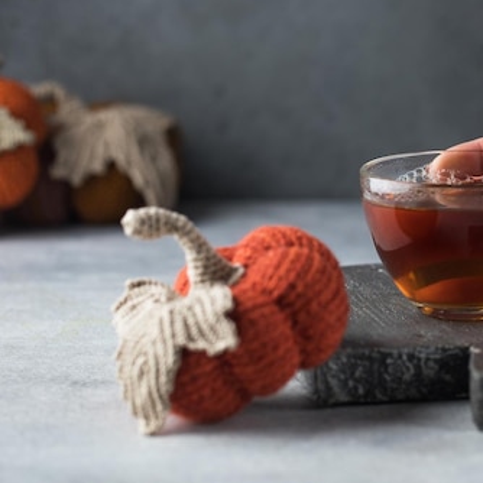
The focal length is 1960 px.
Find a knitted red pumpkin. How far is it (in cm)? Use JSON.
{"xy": [224, 320], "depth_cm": 78.7}
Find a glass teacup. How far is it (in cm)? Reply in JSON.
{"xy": [473, 229], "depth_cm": 85.2}
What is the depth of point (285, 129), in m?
1.352
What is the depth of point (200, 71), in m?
1.336
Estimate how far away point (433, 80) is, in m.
1.345
